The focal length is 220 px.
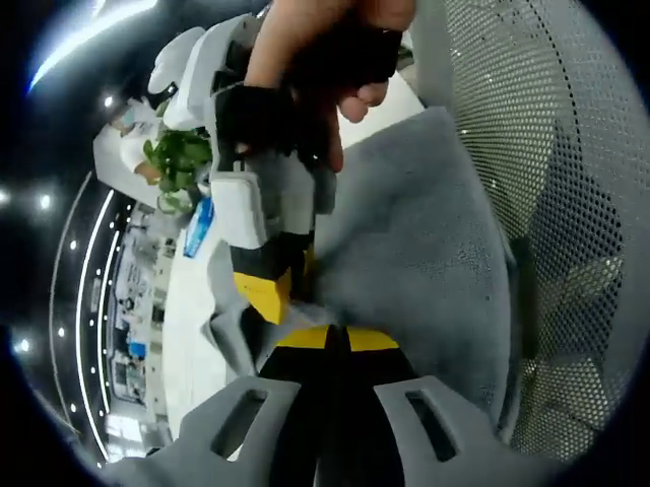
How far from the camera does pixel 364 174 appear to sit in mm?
164

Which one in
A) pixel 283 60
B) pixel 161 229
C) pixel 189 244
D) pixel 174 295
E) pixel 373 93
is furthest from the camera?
pixel 161 229

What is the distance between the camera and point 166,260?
2.084 m

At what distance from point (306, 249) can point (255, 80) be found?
0.102 m

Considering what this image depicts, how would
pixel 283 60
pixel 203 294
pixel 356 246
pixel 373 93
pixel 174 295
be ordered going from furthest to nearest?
pixel 174 295
pixel 203 294
pixel 356 246
pixel 373 93
pixel 283 60

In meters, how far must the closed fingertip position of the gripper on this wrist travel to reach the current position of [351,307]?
0.017

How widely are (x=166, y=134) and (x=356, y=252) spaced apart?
1.952 ft

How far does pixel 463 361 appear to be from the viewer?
8.5 centimetres

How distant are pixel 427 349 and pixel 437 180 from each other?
0.103 metres

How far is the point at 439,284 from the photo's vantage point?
0.110 m

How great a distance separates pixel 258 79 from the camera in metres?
0.068

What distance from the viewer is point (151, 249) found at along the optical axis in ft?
7.955

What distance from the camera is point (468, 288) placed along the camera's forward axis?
0.323 feet

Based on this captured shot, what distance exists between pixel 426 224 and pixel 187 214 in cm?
67.9

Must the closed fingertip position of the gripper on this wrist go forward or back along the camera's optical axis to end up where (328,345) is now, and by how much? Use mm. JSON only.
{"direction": "back", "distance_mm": 33}

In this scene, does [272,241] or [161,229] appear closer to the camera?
[272,241]

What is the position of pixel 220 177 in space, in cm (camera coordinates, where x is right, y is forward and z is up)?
(-4.5, 7.5, 2.4)

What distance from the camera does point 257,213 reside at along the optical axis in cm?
8.2

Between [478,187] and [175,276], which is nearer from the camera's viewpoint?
[478,187]

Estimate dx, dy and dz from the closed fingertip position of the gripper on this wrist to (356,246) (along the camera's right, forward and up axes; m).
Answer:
(0.019, 0.024, 0.044)

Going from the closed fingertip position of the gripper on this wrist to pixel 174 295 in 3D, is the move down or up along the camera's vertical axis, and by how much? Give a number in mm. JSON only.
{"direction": "down", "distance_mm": 182}

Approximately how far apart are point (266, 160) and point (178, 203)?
0.630 metres

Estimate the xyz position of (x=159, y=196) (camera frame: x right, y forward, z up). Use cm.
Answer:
(-56.1, 51.9, 13.1)

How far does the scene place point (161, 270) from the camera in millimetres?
1988

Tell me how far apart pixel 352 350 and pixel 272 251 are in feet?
0.191

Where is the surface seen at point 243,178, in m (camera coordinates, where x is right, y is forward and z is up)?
(-0.034, 0.074, 0.022)

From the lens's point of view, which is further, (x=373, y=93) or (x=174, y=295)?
(x=174, y=295)
